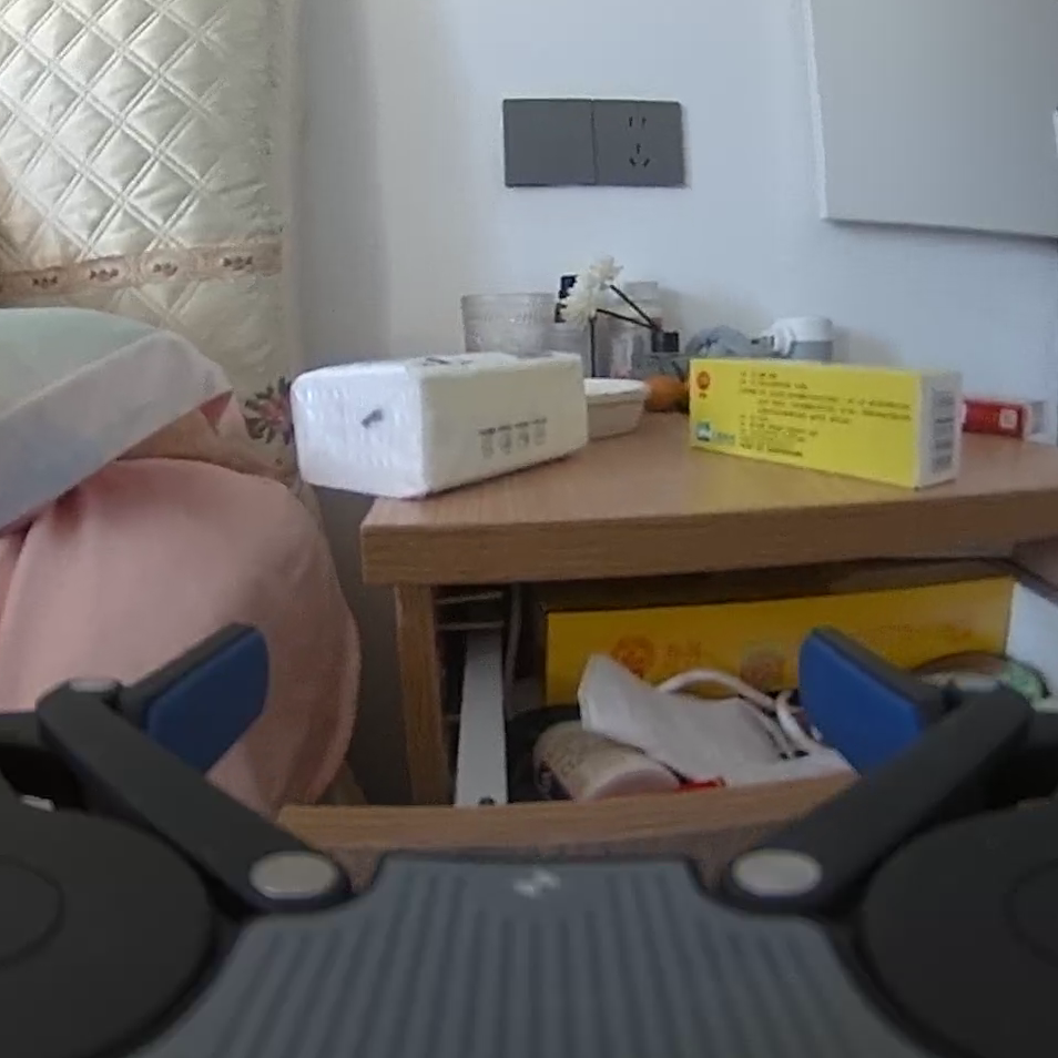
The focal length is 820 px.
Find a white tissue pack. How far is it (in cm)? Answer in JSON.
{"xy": [385, 427], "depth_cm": 36.8}
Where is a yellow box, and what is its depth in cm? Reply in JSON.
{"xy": [891, 427], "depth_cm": 35.8}
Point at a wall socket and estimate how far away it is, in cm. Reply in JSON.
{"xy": [558, 141], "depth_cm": 74.9}
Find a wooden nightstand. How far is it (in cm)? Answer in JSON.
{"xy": [638, 507], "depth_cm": 34.1}
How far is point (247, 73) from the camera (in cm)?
60.2
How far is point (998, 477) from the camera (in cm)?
37.0
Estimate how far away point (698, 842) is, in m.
0.163
